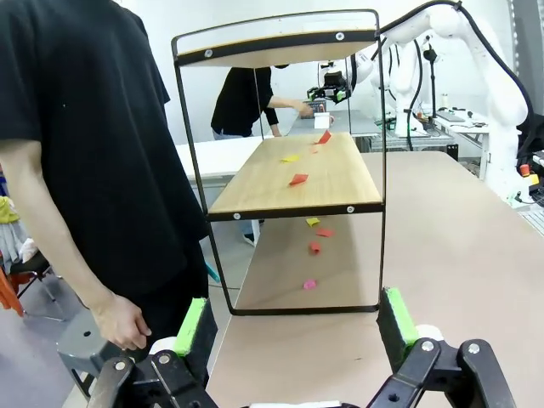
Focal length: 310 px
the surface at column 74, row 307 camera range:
1.676 m.
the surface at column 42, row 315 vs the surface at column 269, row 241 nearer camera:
The surface at column 269, row 241.
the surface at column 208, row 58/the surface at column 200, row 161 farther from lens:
The surface at column 200, row 161.
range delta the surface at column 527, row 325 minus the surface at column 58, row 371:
-0.896 m.
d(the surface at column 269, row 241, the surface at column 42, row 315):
1.957 m.
